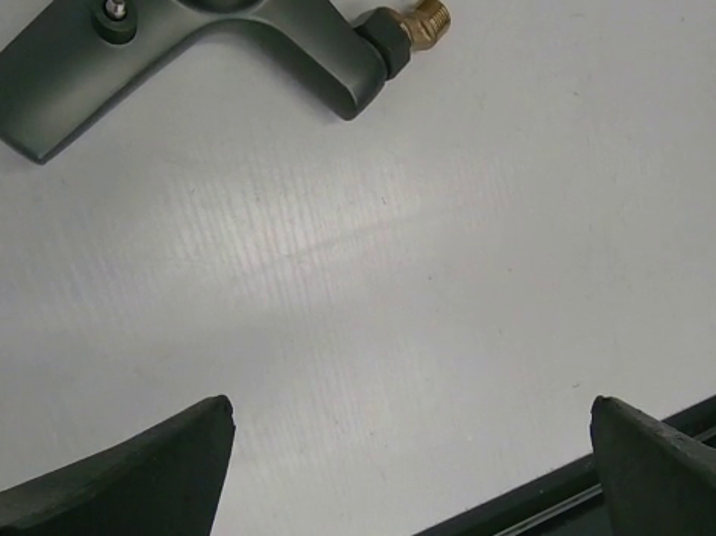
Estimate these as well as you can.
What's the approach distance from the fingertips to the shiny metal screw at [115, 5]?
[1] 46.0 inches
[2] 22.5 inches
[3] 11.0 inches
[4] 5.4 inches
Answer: [4]
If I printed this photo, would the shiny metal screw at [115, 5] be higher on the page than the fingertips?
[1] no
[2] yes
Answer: [2]
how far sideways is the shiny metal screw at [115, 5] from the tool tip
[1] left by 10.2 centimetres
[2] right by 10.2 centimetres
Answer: [1]
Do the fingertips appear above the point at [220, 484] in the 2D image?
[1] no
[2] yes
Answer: [2]
